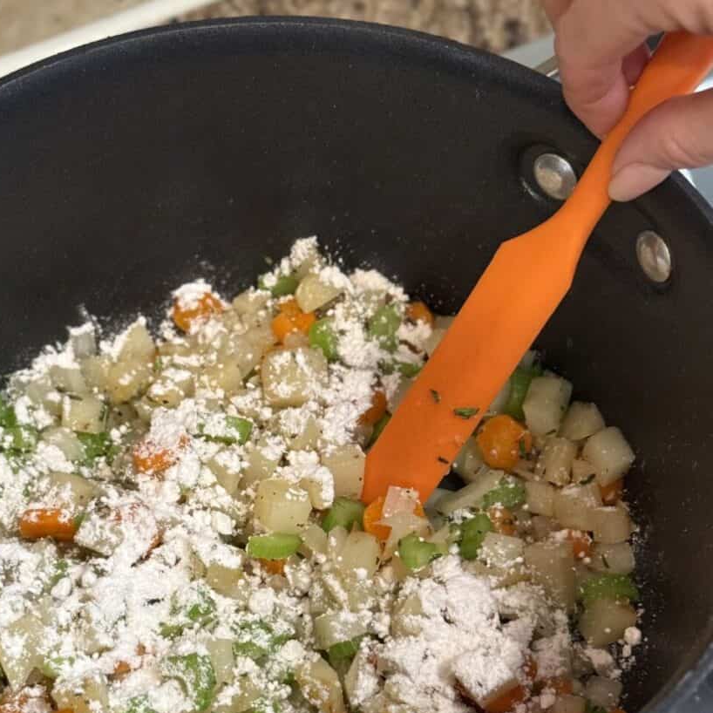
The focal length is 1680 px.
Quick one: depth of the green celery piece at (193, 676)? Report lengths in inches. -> 18.6 inches
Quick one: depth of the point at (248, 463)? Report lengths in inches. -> 20.4 inches
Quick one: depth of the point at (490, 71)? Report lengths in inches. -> 18.8 inches
